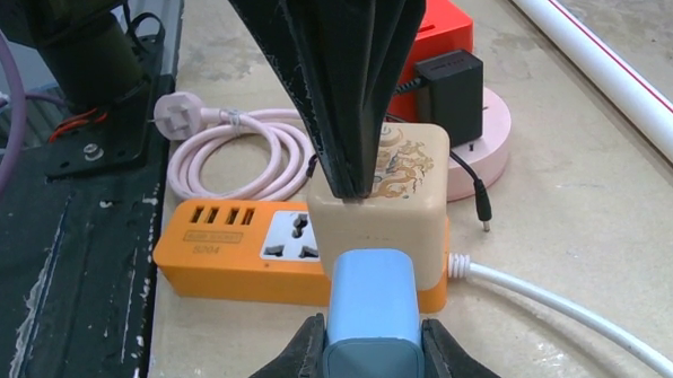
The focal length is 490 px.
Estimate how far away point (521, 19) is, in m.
0.46
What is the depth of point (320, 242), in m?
0.21
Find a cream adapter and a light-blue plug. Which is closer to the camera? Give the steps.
Cream adapter: at (379, 190), depth ≈ 19.6 cm
Light-blue plug: at (373, 343), depth ≈ 12.6 cm
Depths: 12.6 < 19.6
Closer: light-blue plug
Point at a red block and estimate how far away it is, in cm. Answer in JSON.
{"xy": [444, 27], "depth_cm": 28.5}
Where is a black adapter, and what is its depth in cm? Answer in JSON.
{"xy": [452, 77], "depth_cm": 26.8}
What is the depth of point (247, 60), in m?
0.45
